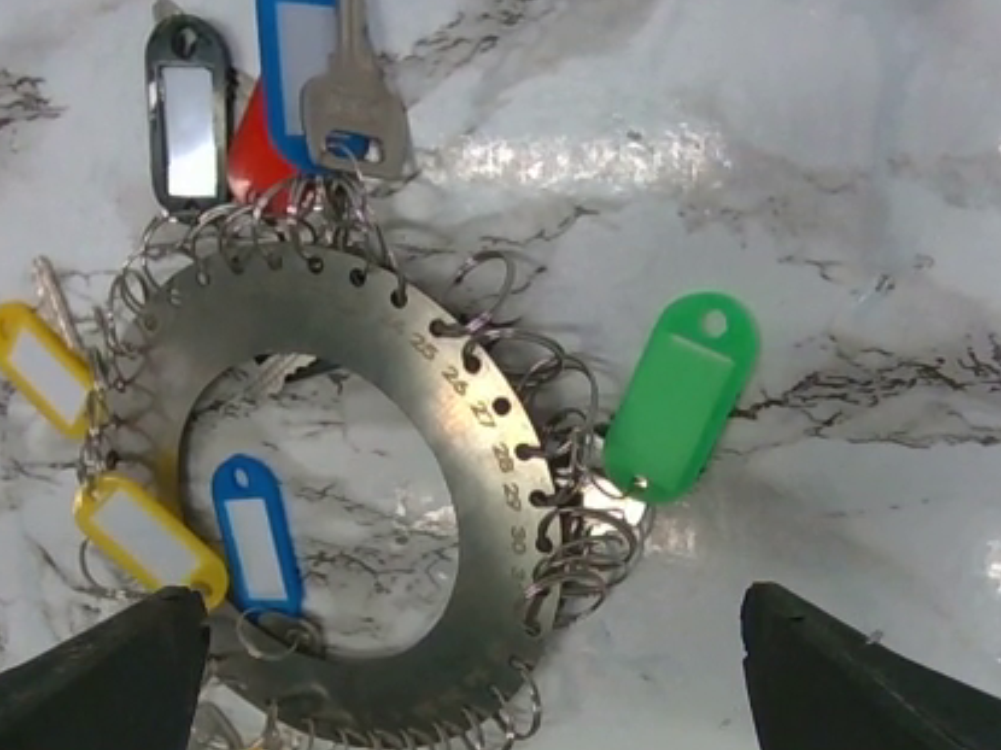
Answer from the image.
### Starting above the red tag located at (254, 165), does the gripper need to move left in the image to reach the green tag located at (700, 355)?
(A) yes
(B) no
(B) no

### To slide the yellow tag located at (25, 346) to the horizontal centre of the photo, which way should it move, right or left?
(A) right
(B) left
(A) right

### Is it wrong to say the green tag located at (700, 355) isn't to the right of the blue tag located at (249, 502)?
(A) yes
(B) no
(A) yes

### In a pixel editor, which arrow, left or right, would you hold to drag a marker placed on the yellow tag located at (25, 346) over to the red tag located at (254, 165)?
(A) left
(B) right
(B) right

